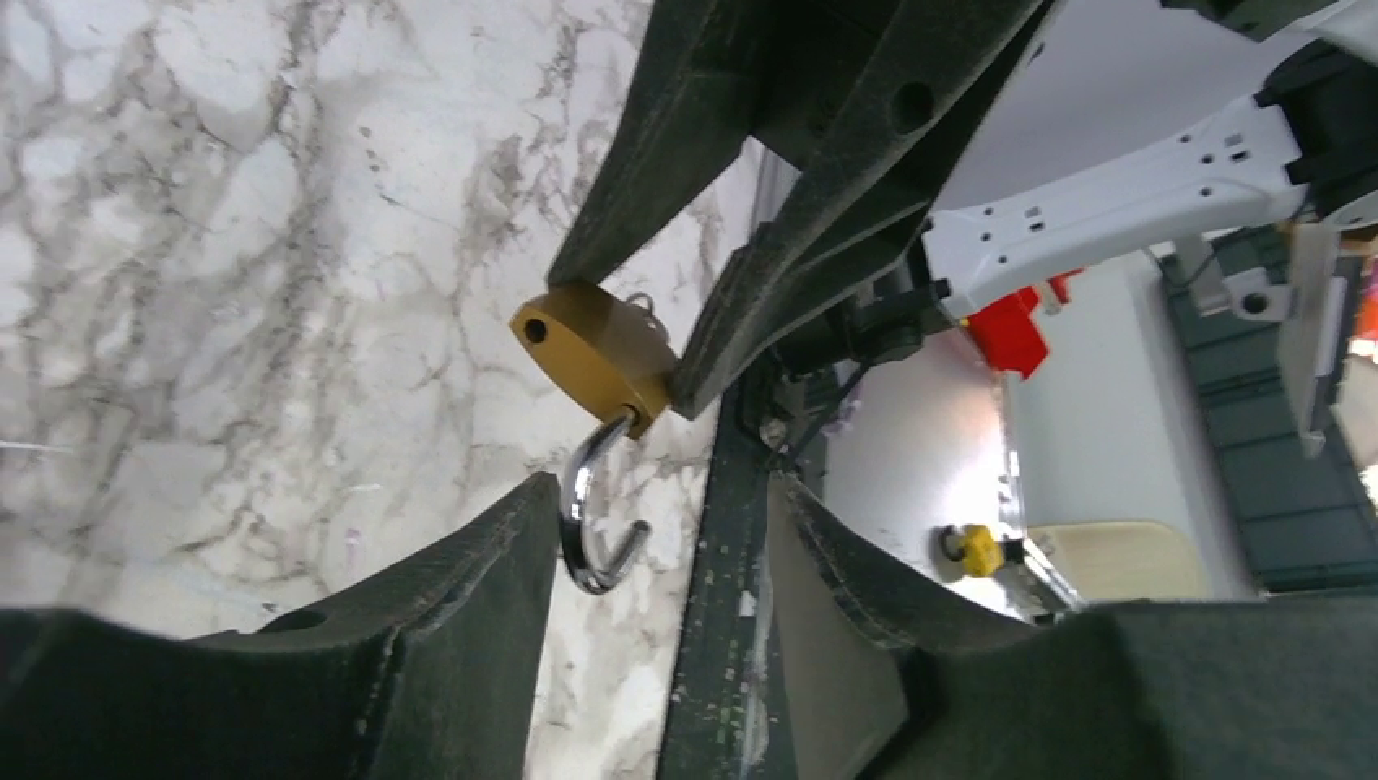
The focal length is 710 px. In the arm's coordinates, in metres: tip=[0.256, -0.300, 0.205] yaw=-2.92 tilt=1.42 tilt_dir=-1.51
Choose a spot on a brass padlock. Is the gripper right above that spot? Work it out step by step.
Brass padlock: at (590, 337)
Spot straight below the gripper: (312, 610)
Gap right in the image: about -0.021 m (measured parallel to the ground, though from here the point appears right of the landing spot)
Gap up in the image: about 0.028 m
Image right, in the arm's axes = (cos(yaw), sin(yaw)) = (cos(-2.92), sin(-2.92)) = (-0.976, -0.220)
Image up, in the arm's axes = (-sin(yaw), cos(yaw)) = (0.220, -0.976)
Move = gap right * image right + gap up * image up = -0.021 * (-0.976, -0.220) + 0.028 * (0.220, -0.976) = (0.027, -0.023) m
Target = tip + move = (0.256, -0.300) + (0.027, -0.023) = (0.283, -0.323) m
Length of the move = sqrt(0.027^2 + (-0.023)^2) = 0.035 m
Lined up (within 0.02 m)? 0.035 >= 0.02, so no
